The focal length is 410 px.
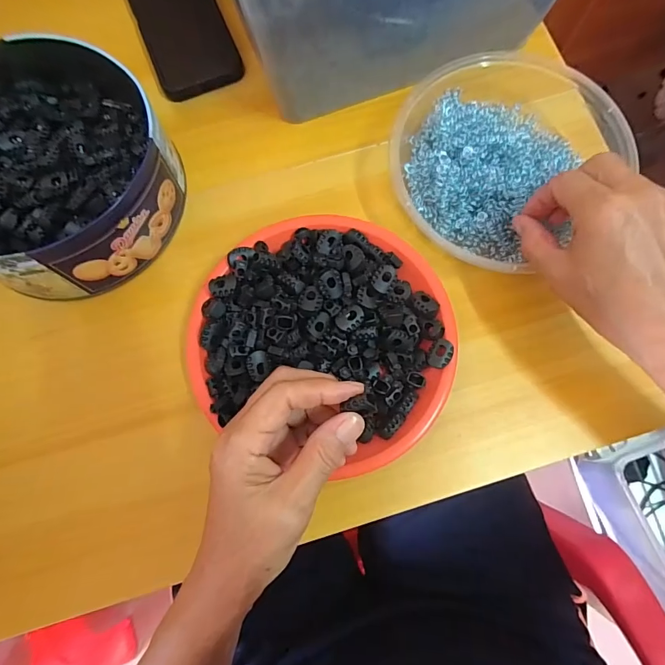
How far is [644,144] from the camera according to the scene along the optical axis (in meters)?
1.030

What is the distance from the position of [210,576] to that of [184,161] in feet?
1.082

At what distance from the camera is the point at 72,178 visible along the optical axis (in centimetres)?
30.6

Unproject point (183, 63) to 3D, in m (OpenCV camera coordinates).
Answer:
(-0.143, -0.257, 0.389)

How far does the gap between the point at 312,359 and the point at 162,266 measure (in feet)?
0.514

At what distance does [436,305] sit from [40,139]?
0.336m

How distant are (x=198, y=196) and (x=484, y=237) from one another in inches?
9.78

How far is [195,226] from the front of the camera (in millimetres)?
357

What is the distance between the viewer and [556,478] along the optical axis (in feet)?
2.053

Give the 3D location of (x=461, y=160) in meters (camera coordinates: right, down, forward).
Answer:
(0.102, -0.136, 0.322)

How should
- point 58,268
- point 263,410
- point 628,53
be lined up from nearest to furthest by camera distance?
point 263,410 < point 58,268 < point 628,53

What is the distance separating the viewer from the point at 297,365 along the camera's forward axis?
0.292m

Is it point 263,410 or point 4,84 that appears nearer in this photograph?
point 263,410

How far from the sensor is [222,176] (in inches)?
14.70

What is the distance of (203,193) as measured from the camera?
36.5 centimetres

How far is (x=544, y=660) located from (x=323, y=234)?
396 millimetres

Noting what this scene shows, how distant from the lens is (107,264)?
12.22 inches

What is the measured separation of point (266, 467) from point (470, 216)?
0.246 meters

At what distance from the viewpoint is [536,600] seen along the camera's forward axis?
371mm

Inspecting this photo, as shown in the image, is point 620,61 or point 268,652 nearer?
point 268,652

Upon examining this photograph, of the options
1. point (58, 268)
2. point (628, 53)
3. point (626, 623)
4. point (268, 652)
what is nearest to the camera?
point (58, 268)

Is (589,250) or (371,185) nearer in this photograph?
(589,250)

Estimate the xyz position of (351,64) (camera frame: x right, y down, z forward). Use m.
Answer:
(0.015, -0.216, 0.328)
